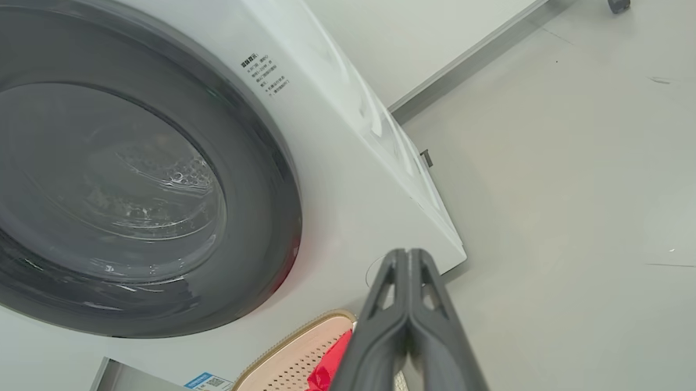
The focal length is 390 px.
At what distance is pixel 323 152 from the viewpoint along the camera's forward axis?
464mm

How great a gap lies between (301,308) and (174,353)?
0.23m

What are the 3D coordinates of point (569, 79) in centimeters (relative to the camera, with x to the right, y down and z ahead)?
(45.8, -24.2, 76.3)

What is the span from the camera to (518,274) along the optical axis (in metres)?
0.54

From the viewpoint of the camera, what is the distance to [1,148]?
1.519 feet

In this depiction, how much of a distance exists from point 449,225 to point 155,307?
44.2 centimetres

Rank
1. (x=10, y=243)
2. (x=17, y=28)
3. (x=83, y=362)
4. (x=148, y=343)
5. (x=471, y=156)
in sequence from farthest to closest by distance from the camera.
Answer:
1. (x=83, y=362)
2. (x=471, y=156)
3. (x=148, y=343)
4. (x=10, y=243)
5. (x=17, y=28)

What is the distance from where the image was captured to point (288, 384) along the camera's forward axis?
1.986 feet

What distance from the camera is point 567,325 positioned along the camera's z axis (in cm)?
44.0

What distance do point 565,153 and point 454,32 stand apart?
47.9 cm

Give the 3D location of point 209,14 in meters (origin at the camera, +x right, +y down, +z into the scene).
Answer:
(-0.126, -0.166, 0.380)

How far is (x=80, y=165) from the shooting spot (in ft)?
1.63

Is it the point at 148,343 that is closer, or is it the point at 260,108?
the point at 260,108

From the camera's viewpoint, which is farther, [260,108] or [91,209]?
[91,209]

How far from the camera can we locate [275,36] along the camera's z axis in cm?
39.7

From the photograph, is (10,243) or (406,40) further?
(406,40)

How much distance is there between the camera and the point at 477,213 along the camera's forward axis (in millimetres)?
682

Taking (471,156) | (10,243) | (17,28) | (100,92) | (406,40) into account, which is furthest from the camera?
(406,40)

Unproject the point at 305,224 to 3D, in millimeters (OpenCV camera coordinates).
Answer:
(-55, 40, 517)

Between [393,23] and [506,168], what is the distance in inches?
18.45

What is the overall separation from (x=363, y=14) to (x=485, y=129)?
39.2 cm

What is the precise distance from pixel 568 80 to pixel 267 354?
77.3cm

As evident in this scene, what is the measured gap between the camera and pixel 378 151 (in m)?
0.48
